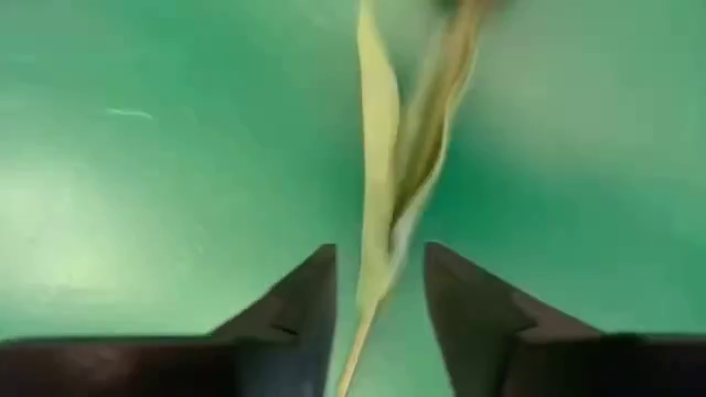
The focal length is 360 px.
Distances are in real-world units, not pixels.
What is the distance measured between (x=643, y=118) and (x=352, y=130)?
9.4 cm

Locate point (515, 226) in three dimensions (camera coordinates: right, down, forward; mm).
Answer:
(58, 11, 127)

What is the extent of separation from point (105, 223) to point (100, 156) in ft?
0.10

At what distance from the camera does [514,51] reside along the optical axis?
0.12m

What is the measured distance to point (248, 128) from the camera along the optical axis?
14.2 centimetres

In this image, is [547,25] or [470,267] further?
[547,25]

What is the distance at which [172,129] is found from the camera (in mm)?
150

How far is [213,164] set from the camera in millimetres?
149

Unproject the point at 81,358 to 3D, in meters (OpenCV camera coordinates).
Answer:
(-0.026, 0.016, 0.034)

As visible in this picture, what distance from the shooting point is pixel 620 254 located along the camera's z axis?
12.1cm

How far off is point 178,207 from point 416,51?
118mm

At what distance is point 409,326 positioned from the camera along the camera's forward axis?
0.468 feet

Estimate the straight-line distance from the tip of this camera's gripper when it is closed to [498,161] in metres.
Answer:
0.05

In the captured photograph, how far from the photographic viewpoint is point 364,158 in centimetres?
13.2

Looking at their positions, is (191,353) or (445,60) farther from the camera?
(445,60)

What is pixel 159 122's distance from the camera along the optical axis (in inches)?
5.95

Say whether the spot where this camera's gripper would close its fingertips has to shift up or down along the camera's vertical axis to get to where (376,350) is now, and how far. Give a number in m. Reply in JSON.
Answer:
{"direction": "down", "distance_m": 0.045}

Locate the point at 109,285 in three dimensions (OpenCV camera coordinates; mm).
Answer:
(-119, 44, 173)

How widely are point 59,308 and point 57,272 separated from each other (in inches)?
0.76

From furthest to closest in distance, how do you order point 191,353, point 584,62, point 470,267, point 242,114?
point 242,114
point 584,62
point 470,267
point 191,353

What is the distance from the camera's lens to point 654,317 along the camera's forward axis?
0.12 meters

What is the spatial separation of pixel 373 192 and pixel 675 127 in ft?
0.32

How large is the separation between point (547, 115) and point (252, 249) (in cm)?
12.4

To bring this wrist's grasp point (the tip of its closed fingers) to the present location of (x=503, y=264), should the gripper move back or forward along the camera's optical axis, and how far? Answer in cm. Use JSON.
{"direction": "forward", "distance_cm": 2.1}

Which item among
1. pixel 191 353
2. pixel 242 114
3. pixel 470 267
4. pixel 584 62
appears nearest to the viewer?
pixel 191 353

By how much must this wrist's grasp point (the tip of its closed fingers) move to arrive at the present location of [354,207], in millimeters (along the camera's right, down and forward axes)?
(-10, -14, 27)
